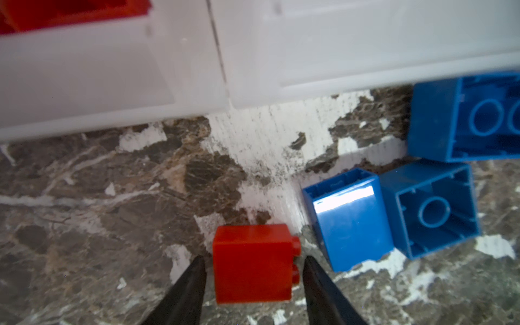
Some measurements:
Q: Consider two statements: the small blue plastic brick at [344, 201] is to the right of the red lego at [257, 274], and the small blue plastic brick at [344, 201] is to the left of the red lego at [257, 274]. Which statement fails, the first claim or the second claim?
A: The second claim
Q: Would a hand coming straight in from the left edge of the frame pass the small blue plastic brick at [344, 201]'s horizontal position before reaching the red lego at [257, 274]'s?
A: No
